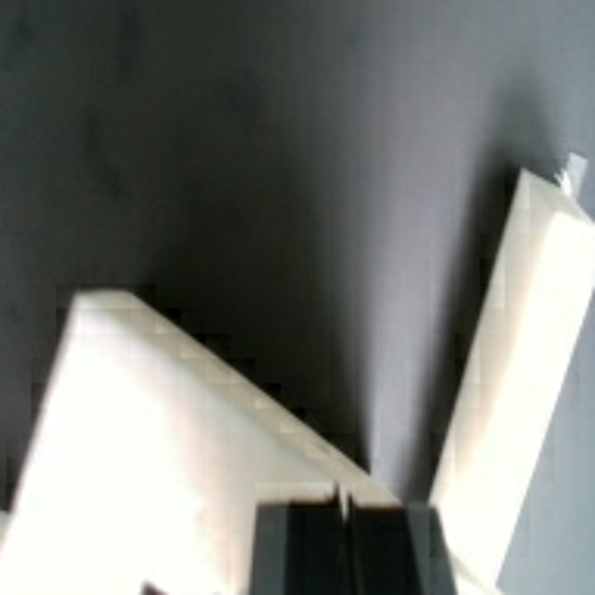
I need the actual distance from the spot at pixel (260, 91) to the spot at pixel (587, 48), not the on-screen one. Roughly is fine.
5 inches
I need the actual distance from the cabinet located at (144, 450) to the long white slab located at (534, 325), not the on-screen one. Roughly is fine.
5 inches
I need the actual distance from the spot at pixel (484, 42) to the spot at pixel (359, 331), not the on-screen one. Roughly is fine.
3 inches
I need the actual distance from the spot at pixel (129, 70) to the spot at pixel (468, 509), not the on-screen one. Roughly is fine.
7 inches
Next: the long white slab located at (534, 325) or the cabinet located at (144, 450), which is closer to the camera?
The cabinet
What depth does the camera see the spot at pixel (587, 48) at? Roughly is fine.
7 inches
4 inches — is the spot at pixel (247, 319) closer than that to the camera? (Y/N)
N
